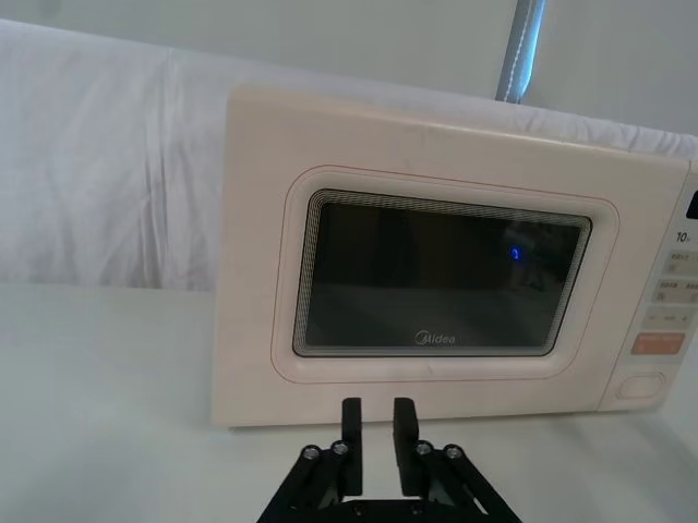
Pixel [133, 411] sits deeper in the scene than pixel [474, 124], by 5.6 cm.
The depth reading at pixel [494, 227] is 32.2 cm.
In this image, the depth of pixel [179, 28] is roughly 75.2 cm.
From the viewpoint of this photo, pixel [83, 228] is 59.1 cm away.
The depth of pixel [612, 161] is 32.0 cm.
